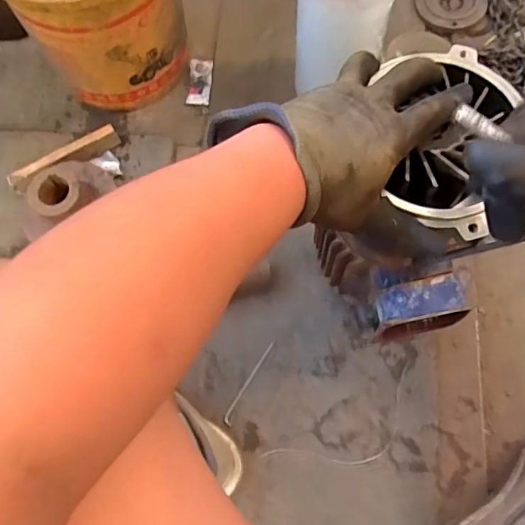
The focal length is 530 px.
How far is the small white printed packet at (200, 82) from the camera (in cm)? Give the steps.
Edge pixels: (201, 59), (196, 106)
Physical size: about 8.8 cm
Size in pixels = sqrt((201 - 196)^2 + (106 - 59)^2) = 47 px
Depth = focal length * physical size / size in pixels = 530 * 8.8 / 47 = 99.2 cm
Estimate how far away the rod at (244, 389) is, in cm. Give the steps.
Edge pixels: (273, 341), (227, 427)
Physical size: about 14.7 cm
Size in pixels = sqrt((273 - 227)^2 + (427 - 341)^2) = 98 px
Depth = focal length * physical size / size in pixels = 530 * 14.7 / 98 = 79.5 cm
